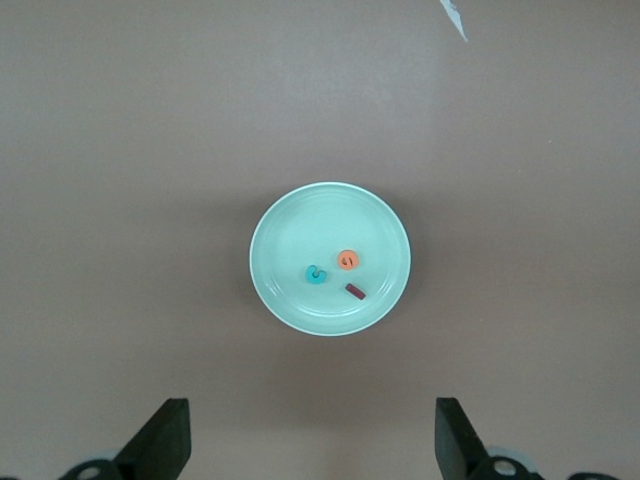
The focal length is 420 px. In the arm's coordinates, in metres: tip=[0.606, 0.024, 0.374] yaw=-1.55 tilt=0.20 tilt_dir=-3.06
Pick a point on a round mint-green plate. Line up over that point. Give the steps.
Round mint-green plate: at (321, 220)
Where the gripper would land: (327, 210)
Offset right in the image ≈ -0.008 m
Offset up in the image ≈ -0.013 m
Image right, in the arm's axes = (cos(yaw), sin(yaw)) = (cos(-1.55), sin(-1.55)) = (0.021, -1.000)
Image up, in the arm's axes = (-sin(yaw), cos(yaw)) = (1.000, 0.021)
Move = offset right × image right + offset up × image up = -0.008 × (0.021, -1.000) + (-0.013) × (1.000, 0.021) = (-0.013, 0.008) m
New position = tip + move = (0.606, 0.024) + (-0.013, 0.008) = (0.593, 0.032) m
Length of the move = √((-0.013)² + 0.008²) = 0.015 m
Lined up already (within 0.02 m)? 0.015 < 0.02, so yes
